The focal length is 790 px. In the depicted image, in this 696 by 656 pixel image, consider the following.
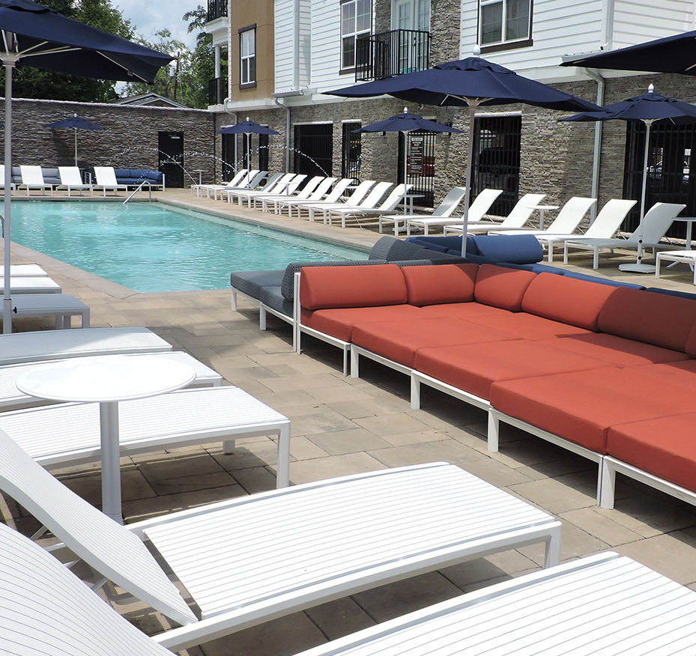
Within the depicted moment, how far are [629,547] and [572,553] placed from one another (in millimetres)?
267

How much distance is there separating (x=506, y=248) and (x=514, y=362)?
3.42 meters

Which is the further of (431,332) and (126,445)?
(431,332)

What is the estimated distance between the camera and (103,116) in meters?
26.5

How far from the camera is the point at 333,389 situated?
16.9ft

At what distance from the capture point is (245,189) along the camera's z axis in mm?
22291

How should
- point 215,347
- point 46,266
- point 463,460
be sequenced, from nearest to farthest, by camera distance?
point 463,460 < point 215,347 < point 46,266

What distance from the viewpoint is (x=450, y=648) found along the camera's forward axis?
186cm

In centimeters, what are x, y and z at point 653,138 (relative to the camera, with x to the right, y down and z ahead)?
(501, -313, 1313)

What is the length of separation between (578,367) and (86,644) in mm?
3604

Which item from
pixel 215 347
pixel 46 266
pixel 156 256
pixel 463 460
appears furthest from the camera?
pixel 156 256

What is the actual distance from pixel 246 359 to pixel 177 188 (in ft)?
77.7

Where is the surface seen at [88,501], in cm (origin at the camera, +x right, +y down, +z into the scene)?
(-113, 76, 341)

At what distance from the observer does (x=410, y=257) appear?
22.7 feet

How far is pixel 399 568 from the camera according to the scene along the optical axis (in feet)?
7.33

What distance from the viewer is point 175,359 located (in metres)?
4.09

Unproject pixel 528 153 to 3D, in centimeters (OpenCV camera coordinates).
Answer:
(337, -326, 1482)

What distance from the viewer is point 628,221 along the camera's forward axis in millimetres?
13752

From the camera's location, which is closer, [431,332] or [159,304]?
[431,332]

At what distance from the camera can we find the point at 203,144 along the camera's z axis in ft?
92.3

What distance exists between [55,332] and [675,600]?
3679 millimetres

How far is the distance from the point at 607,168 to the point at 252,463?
11214mm

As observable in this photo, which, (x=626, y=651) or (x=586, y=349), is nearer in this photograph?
(x=626, y=651)
